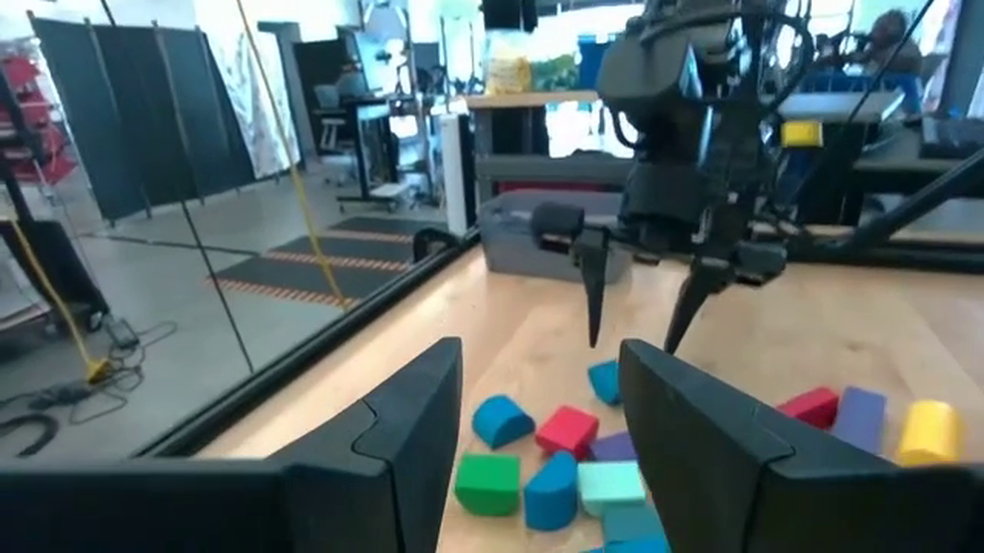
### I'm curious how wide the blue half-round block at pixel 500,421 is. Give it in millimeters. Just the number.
35

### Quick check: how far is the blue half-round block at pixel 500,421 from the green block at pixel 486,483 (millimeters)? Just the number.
60

